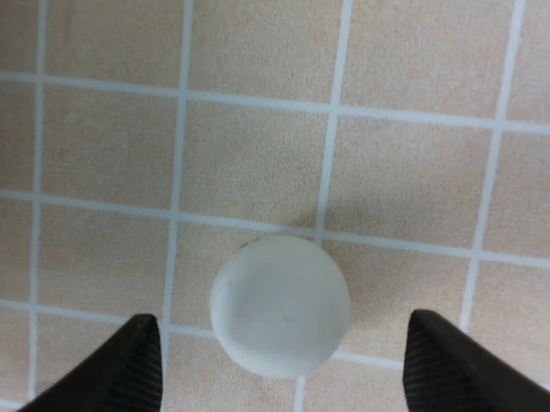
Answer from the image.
the spot at (397, 121) ↔ the spot at (199, 194) distance (centimetres) = 6.3
the spot at (199, 194) camera distance (centimetres) = 16.2
the spot at (271, 32) depth estimate (centimetres) = 15.2
the spot at (397, 121) z distance from camera (centimetres) = 15.2
the spot at (338, 219) range from camera (centimetres) = 15.8
viewer distance to the spot at (168, 119) (centimetres) = 15.9
distance camera to the spot at (419, 74) (centimetres) = 14.9
the spot at (189, 178) distance from lens (centimetres) = 16.1
